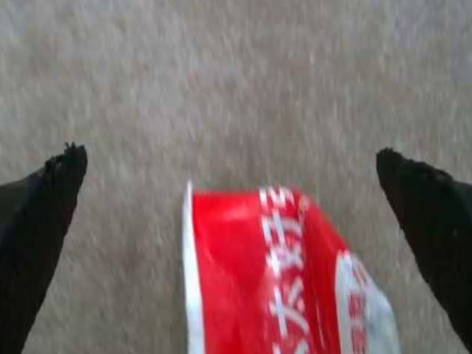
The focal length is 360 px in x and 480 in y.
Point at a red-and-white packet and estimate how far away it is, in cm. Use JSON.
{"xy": [287, 311], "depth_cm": 15.7}
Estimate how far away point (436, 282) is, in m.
0.10
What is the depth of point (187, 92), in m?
0.23
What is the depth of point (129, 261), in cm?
18.4
